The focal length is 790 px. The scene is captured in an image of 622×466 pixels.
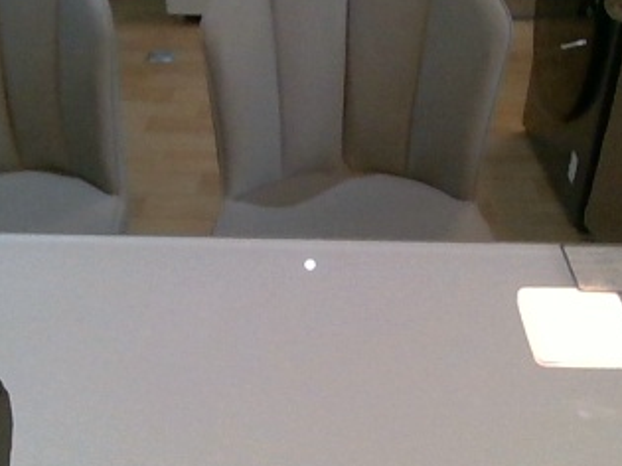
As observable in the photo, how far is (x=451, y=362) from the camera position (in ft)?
2.075

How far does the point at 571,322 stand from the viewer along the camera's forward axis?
26.59 inches

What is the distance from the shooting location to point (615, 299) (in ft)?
2.318

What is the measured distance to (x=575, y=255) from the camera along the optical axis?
29.61 inches

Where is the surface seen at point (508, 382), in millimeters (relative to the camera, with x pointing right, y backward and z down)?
(152, -615, 115)

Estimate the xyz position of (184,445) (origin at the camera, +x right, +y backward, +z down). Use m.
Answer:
(-0.089, -0.549, 0.150)

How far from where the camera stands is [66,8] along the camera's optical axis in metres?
1.133

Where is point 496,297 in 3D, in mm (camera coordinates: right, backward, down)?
(163, -705, 57)

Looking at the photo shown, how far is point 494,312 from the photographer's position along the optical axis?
2.251ft

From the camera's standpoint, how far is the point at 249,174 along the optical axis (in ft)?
4.089

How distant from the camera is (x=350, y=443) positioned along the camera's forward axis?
21.98 inches

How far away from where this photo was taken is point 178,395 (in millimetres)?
595
